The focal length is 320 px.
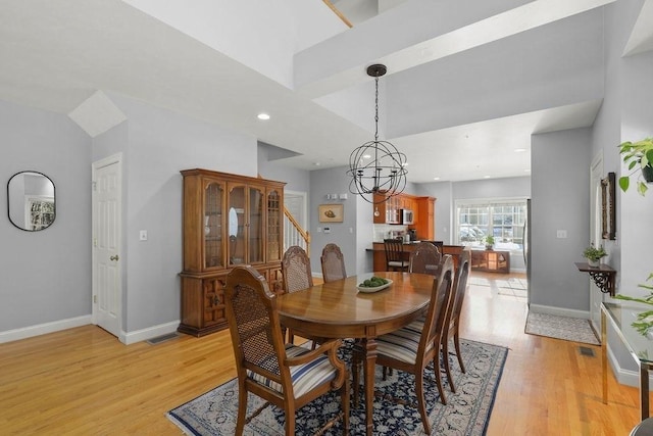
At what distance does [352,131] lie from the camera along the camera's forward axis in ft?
14.5

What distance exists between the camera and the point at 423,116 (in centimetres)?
437

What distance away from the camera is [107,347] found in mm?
3297

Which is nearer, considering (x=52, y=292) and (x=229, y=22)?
(x=229, y=22)

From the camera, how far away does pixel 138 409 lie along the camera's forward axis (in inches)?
86.7

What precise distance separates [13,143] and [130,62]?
2006mm

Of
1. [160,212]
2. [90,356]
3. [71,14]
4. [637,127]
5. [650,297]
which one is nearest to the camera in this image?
[650,297]

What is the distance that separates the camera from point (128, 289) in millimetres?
3406

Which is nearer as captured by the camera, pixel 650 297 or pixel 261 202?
pixel 650 297

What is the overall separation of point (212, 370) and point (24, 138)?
3275 millimetres

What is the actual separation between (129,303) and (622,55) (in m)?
4.99

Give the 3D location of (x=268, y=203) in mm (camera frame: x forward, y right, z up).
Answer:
(4547, -811, 201)

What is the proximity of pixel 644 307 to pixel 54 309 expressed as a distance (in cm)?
550

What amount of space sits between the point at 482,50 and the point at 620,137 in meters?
2.01

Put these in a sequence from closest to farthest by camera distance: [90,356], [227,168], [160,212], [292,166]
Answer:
[90,356] → [160,212] → [227,168] → [292,166]

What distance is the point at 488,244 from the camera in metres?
8.38

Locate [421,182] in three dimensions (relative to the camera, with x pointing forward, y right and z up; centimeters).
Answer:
(946, 279, 105)

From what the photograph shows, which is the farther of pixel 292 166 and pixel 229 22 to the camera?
pixel 292 166

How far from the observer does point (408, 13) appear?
2.45m

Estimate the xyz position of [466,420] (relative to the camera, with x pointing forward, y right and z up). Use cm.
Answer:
(206, 89, -129)

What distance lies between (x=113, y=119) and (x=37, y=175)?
1.11 metres

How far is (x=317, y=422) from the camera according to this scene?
2041mm

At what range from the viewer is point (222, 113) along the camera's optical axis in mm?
3820
